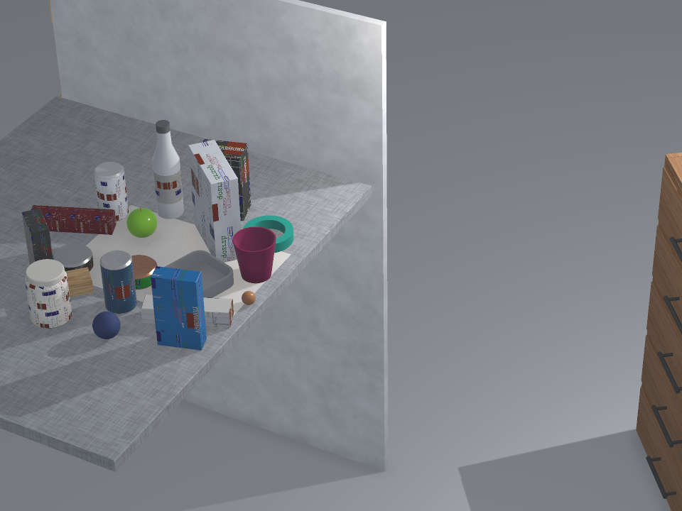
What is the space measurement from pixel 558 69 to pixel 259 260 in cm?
277.0

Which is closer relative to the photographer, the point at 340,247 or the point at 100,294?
the point at 100,294

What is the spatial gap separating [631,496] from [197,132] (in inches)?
56.31

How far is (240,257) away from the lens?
3784 millimetres

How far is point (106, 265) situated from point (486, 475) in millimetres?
1404

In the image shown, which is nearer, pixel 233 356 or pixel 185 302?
pixel 185 302

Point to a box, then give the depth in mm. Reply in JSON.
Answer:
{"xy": [214, 199], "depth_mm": 3782}

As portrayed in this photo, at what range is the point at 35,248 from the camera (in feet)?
12.193

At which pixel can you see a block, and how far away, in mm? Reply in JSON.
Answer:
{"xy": [79, 282], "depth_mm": 3785}

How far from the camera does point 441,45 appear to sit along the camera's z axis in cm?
645.5

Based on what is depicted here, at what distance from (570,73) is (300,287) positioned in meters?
2.154

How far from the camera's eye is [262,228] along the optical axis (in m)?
3.825

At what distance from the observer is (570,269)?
5.362m

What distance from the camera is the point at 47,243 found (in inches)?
146.45

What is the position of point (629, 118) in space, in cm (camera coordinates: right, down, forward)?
(96.2, -45.9, 603.8)

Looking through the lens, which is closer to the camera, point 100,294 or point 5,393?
point 5,393

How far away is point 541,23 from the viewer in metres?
6.571

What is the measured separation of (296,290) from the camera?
4469 mm

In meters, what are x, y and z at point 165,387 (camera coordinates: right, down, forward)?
(-0.346, 0.259, 3.555)
